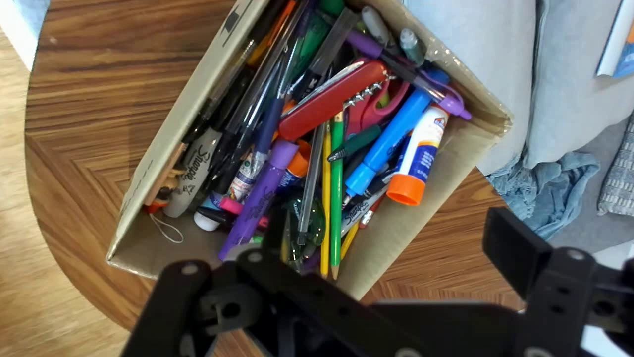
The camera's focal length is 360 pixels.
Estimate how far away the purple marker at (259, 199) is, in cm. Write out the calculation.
True span ≈ 9.5 cm
Endpoints: (235, 246), (289, 141)
Span in the image = √((289 − 235)² + (246 − 141)²) = 118 px
Distance = focal length × true span / span in the image = 360 × 9.5 / 118 = 29.0 cm
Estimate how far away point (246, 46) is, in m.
0.238
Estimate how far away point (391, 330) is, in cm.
7.5
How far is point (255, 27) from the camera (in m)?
0.240
